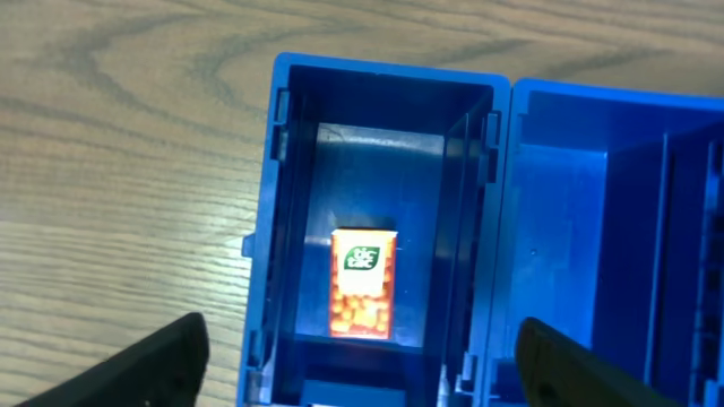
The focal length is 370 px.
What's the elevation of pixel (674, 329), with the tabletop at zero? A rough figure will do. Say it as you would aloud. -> six centimetres
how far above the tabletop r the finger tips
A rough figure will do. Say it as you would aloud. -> thirteen centimetres
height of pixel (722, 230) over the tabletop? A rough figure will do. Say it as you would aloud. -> seven centimetres
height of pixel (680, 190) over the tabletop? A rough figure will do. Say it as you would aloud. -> six centimetres
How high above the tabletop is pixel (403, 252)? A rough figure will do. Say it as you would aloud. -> zero centimetres
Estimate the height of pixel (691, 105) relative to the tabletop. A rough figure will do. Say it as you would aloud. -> eight centimetres
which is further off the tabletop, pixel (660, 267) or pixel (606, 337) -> pixel (660, 267)
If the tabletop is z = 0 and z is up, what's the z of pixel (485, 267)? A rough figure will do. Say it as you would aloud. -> eight centimetres
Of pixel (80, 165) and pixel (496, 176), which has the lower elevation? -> pixel (80, 165)
